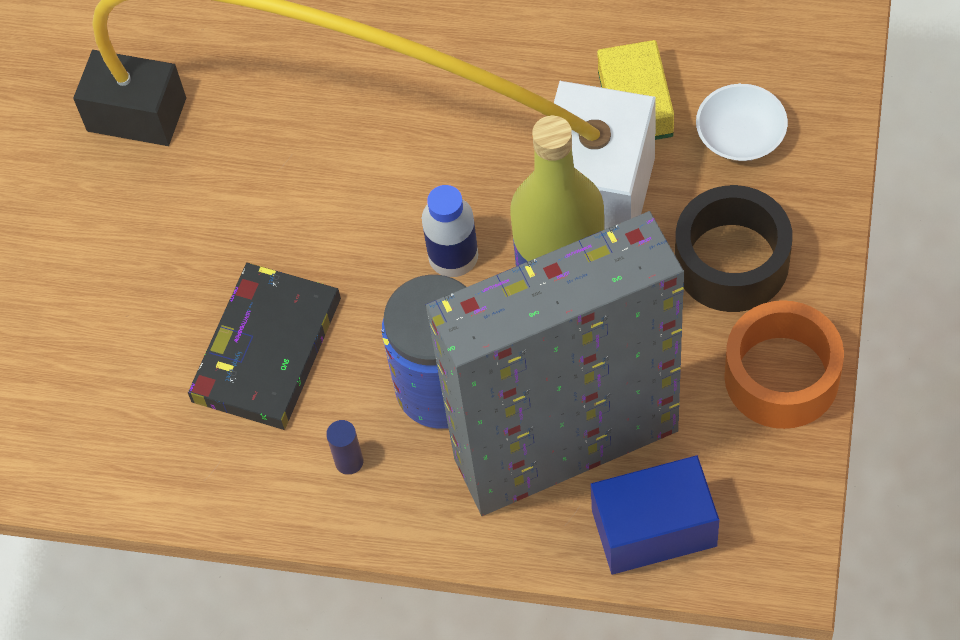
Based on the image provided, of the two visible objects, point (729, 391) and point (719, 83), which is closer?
point (729, 391)

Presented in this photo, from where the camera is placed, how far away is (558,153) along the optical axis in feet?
5.465

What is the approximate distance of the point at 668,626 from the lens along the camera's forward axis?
2525 millimetres

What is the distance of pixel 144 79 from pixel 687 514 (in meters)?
0.653

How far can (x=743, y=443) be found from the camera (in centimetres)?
186.3

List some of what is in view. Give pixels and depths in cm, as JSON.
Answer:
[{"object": "block", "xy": [654, 514], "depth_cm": 177.2}]

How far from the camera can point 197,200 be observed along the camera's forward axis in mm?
2012

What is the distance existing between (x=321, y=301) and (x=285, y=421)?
0.115 meters

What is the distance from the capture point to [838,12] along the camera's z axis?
2062mm

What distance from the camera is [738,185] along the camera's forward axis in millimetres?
1926

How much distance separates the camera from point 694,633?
8.263 ft

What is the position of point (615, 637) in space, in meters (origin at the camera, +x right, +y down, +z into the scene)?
(0.157, 0.367, 2.523)

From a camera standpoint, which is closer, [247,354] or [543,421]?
[543,421]

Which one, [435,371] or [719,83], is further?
[719,83]

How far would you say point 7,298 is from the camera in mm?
1977

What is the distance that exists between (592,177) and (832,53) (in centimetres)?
31.4

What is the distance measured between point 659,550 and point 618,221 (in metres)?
0.300

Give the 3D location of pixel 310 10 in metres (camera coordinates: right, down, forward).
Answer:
(-0.135, -0.246, 1.736)
